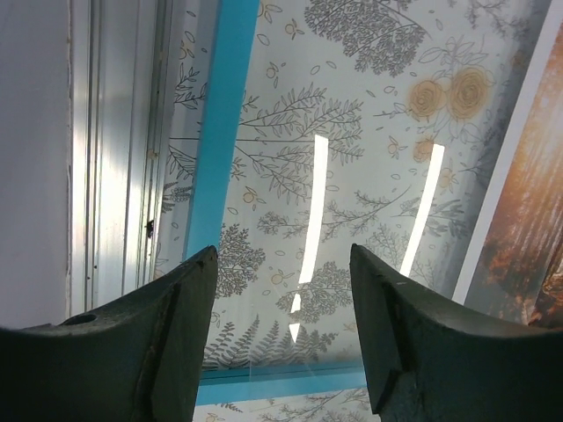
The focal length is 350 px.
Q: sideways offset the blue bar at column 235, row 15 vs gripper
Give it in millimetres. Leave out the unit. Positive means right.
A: -27
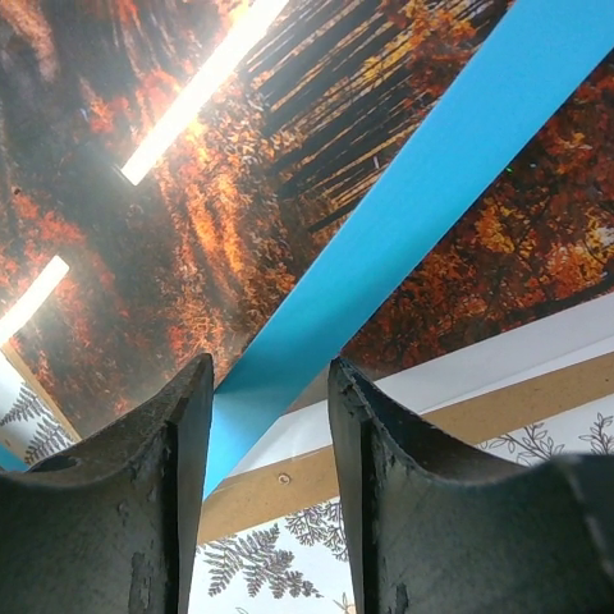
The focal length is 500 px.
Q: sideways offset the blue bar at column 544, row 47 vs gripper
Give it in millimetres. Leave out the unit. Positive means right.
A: 60
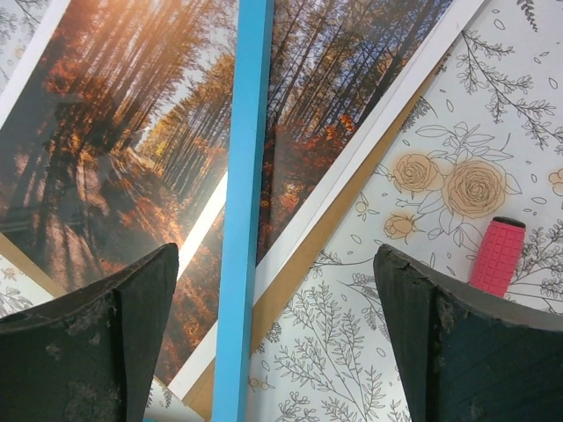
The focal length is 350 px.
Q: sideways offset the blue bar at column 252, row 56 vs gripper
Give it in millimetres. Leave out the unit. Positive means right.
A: -15
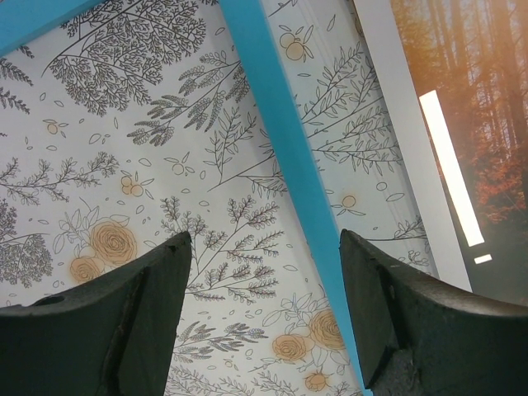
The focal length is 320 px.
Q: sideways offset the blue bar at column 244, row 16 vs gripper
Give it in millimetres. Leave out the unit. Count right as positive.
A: -11
